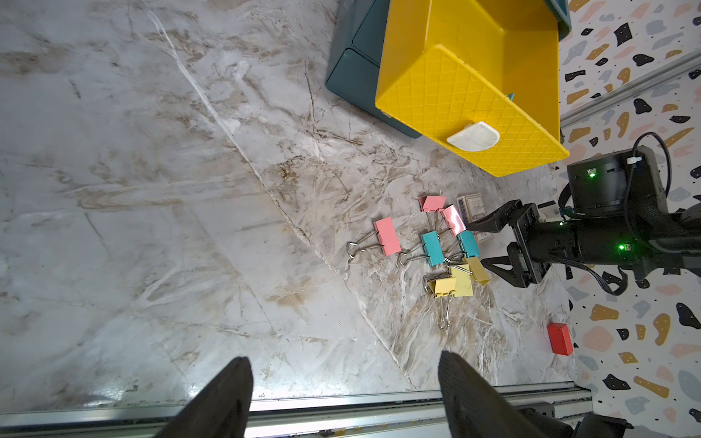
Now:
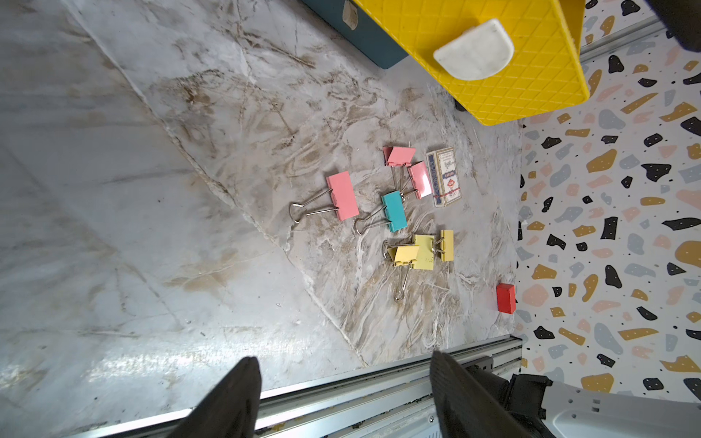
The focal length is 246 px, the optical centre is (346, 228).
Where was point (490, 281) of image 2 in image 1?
[539, 319]
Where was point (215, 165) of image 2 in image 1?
[298, 216]
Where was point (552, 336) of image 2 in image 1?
[627, 387]
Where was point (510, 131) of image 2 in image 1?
[541, 174]
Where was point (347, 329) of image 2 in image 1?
[396, 351]
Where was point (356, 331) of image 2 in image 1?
[403, 354]
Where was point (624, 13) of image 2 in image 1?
[638, 64]
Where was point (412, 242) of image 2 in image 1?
[449, 274]
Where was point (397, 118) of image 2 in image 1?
[428, 173]
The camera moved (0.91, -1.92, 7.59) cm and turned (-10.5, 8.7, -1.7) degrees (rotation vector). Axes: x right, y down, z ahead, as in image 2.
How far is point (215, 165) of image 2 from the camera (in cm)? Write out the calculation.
In image 1: (298, 216)
Lens distortion: small
Without the rotation = (298, 216) rotated by (10.5, -8.7, 1.7) degrees = (257, 166)
Disparity in x = 257 - 215 = 42 px
Pixels from centre = 257 - 346 = -89 px
Depth = (focal length * move right - pixels from centre * move ahead) / disparity = (246 * 0.91 - (-89) * 7.59) / 42 = (223.86 - (-675.51)) / 42 = 899.37 / 42 = 21.4 cm
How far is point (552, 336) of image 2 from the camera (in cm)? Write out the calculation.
In image 1: (627, 387)
Lens distortion: small, but non-square pixels can throw off triangulation
Depth by eye: about 64.0 cm
